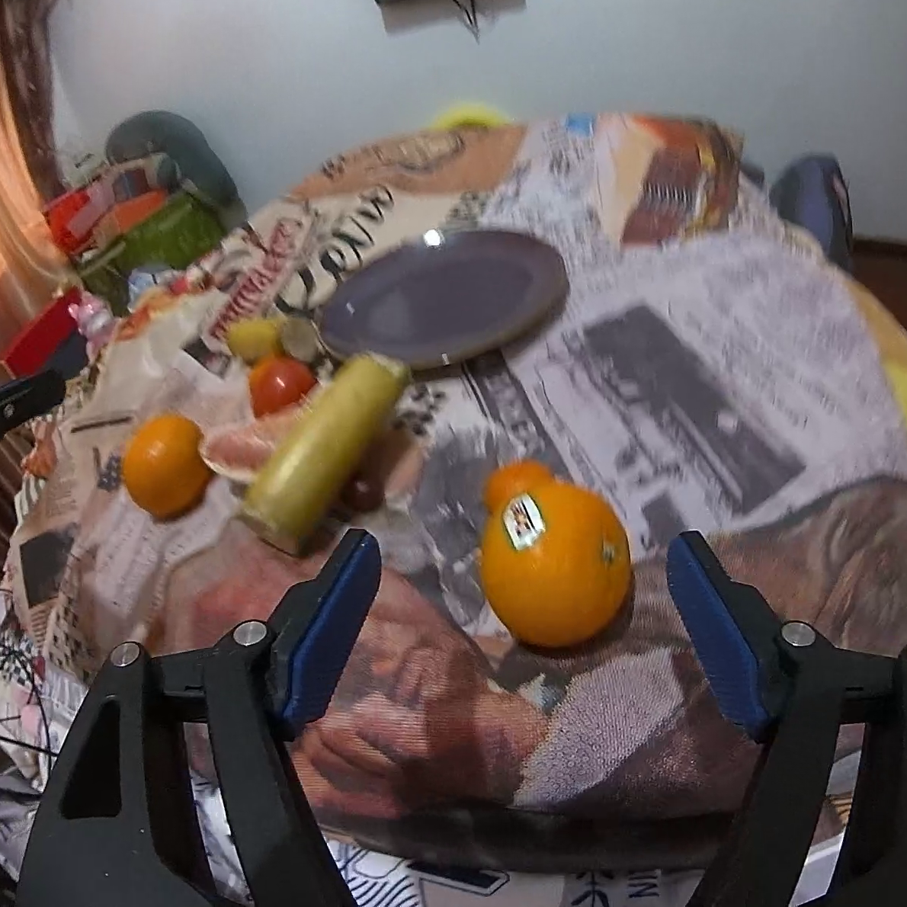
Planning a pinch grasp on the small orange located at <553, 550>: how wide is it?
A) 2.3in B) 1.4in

A

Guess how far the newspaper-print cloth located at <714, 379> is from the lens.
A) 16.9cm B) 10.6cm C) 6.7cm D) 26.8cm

D

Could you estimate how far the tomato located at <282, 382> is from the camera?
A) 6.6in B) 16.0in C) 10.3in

C

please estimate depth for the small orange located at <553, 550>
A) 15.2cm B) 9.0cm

A

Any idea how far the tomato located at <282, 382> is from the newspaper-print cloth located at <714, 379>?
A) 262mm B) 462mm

A

